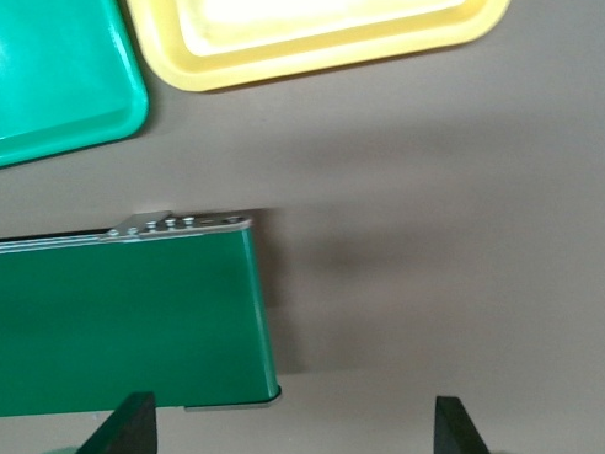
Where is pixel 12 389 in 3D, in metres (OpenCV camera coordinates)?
(-0.246, 0.138, 0.414)

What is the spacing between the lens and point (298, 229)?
41.8cm

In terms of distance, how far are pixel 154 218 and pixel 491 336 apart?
320 mm

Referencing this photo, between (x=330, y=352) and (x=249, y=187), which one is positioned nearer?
(x=249, y=187)

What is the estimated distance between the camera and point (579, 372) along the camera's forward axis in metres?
0.433

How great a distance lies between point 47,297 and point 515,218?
38.7 cm

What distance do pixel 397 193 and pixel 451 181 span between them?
0.046 meters

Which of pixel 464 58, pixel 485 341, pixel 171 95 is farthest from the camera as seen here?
pixel 485 341

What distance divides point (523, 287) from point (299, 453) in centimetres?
28.6

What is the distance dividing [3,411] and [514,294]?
461 millimetres

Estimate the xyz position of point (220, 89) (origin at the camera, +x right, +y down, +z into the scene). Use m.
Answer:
(-0.065, -0.110, 0.387)

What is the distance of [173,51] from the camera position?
36.6cm

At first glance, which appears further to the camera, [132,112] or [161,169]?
[161,169]

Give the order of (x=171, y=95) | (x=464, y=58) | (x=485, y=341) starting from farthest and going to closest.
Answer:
(x=485, y=341), (x=171, y=95), (x=464, y=58)

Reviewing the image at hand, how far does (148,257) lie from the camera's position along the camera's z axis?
0.364 m

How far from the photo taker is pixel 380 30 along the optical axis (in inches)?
13.70

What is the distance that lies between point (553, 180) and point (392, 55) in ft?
0.548

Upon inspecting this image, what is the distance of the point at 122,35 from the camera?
0.360m

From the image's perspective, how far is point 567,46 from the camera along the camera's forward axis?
34.8 centimetres

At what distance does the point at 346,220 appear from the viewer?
1.348 feet

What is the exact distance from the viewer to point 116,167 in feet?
1.373

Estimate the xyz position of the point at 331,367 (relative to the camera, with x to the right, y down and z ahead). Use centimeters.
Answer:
(2.8, 13.6, 45.9)

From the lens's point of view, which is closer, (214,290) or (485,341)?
(214,290)
